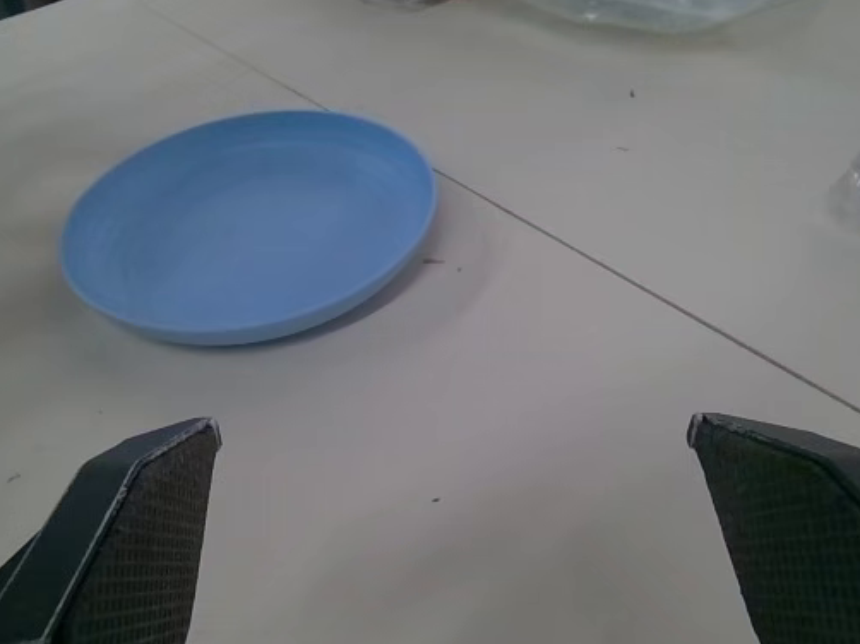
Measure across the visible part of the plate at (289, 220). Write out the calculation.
True size ~ 19.5 cm
Edge pixels: (64, 266), (435, 191)
Size in pixels = sqrt((435 - 64)**2 + (266 - 191)**2) = 379 px
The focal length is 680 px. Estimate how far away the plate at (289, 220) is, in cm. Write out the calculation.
Distance from the camera = focal length * true size / size in pixels = 680 * 19.5 / 379 = 35.0 cm
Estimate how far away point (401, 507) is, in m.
0.247
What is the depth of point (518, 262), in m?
0.343
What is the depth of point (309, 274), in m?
0.339
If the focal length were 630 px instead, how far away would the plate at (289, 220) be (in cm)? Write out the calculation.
Distance from the camera = focal length * true size / size in pixels = 630 * 19.5 / 379 = 32.4 cm
